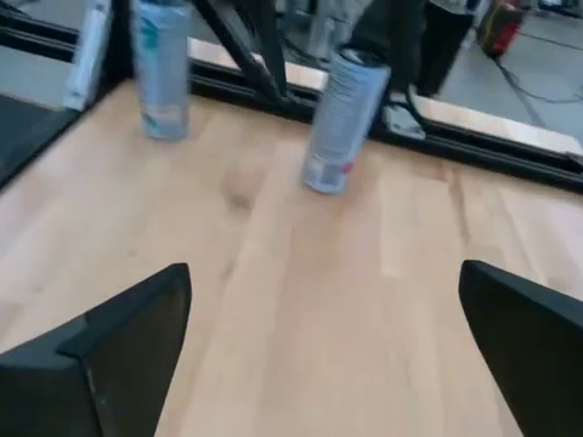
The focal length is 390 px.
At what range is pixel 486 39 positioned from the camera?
3486 millimetres

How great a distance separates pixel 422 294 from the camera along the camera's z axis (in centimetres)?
38.5

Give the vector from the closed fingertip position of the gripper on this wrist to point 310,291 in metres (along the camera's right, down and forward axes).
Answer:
(0.009, 0.049, 0.251)

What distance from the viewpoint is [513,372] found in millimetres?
86

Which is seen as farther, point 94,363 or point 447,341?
point 447,341

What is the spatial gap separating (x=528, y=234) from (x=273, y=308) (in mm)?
344

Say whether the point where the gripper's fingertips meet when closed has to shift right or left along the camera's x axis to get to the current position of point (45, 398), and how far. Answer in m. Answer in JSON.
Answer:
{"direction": "left", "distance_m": 0.041}

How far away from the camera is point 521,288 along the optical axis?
0.087 metres

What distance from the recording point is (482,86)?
3023 millimetres

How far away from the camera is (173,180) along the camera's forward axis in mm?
427

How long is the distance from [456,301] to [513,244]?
13.8cm

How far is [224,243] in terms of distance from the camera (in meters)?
0.379

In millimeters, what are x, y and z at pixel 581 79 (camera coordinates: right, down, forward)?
(2539, -1219, 3483)

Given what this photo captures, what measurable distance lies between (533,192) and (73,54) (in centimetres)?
68.1

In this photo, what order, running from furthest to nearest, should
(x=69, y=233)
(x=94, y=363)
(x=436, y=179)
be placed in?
(x=436, y=179)
(x=69, y=233)
(x=94, y=363)

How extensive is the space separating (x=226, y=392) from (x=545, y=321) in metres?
0.250

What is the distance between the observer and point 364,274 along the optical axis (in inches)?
15.26

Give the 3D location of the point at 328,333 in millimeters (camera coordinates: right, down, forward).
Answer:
(31, 97, 333)

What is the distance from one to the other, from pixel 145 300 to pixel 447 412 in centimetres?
30.2

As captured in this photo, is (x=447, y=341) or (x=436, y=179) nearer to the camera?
(x=447, y=341)

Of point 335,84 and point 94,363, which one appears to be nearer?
point 94,363

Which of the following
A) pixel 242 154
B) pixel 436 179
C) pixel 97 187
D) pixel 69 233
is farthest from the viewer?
pixel 436 179

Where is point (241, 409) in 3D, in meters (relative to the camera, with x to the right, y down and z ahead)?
(-0.036, 0.135, 0.276)

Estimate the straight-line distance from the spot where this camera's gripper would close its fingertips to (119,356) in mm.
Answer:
55

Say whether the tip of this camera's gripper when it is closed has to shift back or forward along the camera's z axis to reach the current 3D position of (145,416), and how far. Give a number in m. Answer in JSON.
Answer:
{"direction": "back", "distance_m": 0.028}

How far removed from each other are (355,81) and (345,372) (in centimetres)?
25.6

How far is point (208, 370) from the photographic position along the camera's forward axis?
0.290 meters
